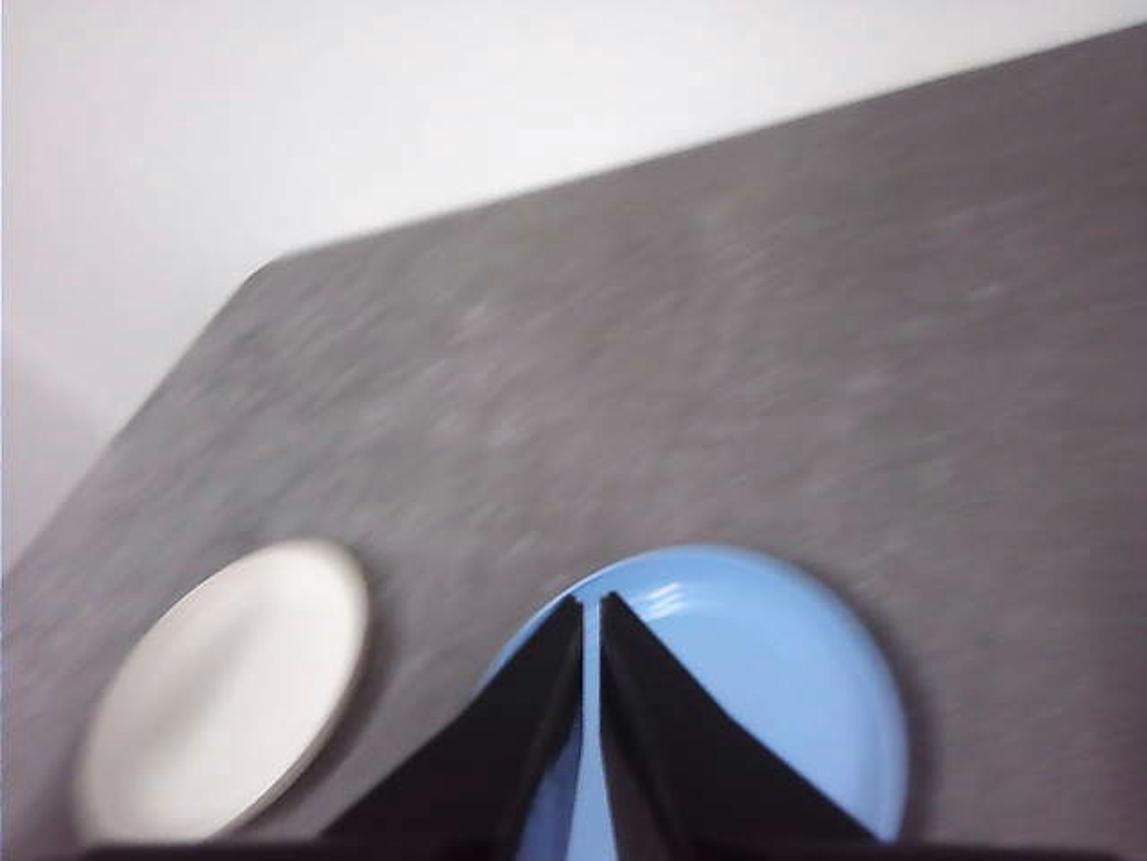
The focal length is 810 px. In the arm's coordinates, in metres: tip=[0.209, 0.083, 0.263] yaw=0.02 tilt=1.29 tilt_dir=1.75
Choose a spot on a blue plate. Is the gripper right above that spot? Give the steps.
Blue plate: at (789, 682)
Where the gripper would land: below the picture
Gap right in the picture ≈ -0.019 m
Gap up in the picture ≈ 0.129 m
Picture right, in the arm's axes = (cos(yaw), sin(yaw)) = (cos(0.02), sin(0.02)) = (1.000, 0.020)
Picture up, in the arm's axes = (-sin(yaw), cos(yaw)) = (-0.020, 1.000)
Move = gap right · picture right + gap up · picture up = -0.019 · (1.000, 0.020) + 0.129 · (-0.020, 1.000) = (-0.022, 0.129) m
New position = tip + move = (0.209, 0.083) + (-0.022, 0.129) = (0.187, 0.212) m
Distance to move = √((-0.022)² + 0.129²) = 0.131 m
Lined up (within 0.02 m)? 0.131 ≥ 0.02, so no
